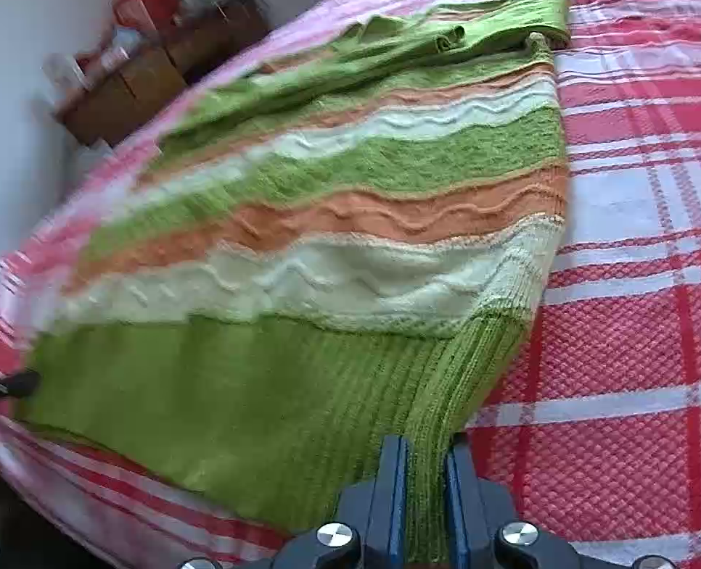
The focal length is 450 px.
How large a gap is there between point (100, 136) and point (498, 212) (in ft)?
6.905

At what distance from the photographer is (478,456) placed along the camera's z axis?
113 millimetres

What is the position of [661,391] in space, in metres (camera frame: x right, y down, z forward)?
(0.084, 0.028, 0.097)

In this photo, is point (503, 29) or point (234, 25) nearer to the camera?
point (503, 29)

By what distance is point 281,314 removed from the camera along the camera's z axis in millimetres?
184

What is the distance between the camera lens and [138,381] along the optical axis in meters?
0.206

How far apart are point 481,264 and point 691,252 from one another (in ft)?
0.251

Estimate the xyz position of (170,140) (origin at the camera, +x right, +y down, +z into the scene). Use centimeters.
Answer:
(-20.2, -16.0, 44.6)

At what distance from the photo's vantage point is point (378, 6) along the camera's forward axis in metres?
0.710

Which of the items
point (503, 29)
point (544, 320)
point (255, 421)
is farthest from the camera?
point (503, 29)

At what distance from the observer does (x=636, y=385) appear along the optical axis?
102mm

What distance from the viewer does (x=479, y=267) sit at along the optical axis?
0.152 m

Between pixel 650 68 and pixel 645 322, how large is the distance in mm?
201

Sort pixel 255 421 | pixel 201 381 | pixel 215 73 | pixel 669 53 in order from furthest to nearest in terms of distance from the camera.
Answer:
pixel 215 73, pixel 669 53, pixel 201 381, pixel 255 421

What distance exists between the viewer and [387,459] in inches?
4.04

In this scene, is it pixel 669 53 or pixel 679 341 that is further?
pixel 669 53

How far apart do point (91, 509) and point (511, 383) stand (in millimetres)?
211

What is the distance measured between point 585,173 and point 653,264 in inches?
2.28

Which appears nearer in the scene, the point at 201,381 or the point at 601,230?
the point at 601,230

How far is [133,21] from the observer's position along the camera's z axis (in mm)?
1838

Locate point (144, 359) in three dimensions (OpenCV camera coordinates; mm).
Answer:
(-109, 36, 213)

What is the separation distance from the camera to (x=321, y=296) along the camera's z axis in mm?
179

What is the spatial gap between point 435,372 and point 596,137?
13.9 centimetres
